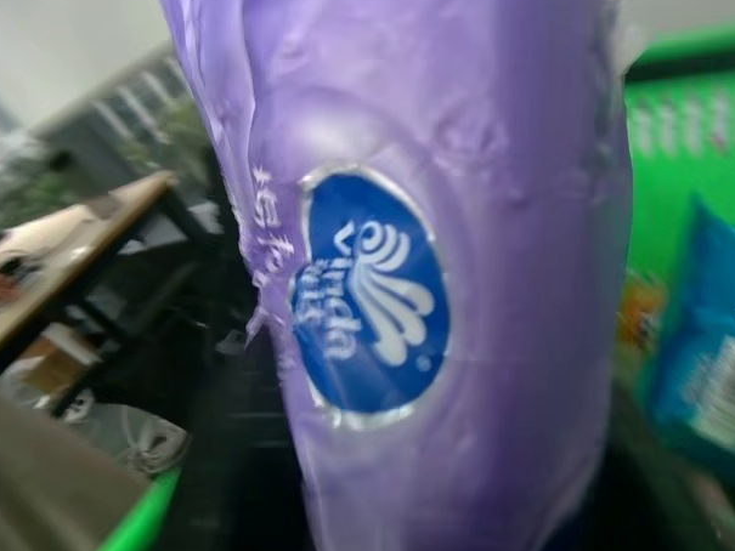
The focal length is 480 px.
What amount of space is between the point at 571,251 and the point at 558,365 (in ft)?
0.051

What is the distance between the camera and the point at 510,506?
67 millimetres

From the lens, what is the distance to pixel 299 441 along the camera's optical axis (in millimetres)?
67

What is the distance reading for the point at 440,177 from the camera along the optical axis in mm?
59

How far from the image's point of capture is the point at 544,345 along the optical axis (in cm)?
6.4

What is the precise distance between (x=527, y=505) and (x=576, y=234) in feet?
0.128

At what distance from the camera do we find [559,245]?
6.2 cm

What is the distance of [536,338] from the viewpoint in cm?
6.3

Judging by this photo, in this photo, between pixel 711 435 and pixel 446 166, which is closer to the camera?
pixel 446 166

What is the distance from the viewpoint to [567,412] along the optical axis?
0.067 m

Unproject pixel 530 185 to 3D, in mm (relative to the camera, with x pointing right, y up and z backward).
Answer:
(20, 11, -59)

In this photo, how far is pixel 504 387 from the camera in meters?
0.063

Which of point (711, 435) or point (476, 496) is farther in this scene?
point (711, 435)

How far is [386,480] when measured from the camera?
0.067 m

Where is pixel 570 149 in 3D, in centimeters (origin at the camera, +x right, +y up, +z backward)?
(2.5, 1.6, -6.0)

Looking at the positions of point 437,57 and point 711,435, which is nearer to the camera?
point 437,57

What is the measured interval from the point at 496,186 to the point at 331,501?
0.161ft

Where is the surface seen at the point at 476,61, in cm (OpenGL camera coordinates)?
(1.3, 2.5, -5.6)

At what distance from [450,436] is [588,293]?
27 mm

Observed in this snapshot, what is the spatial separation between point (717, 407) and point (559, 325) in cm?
16.7
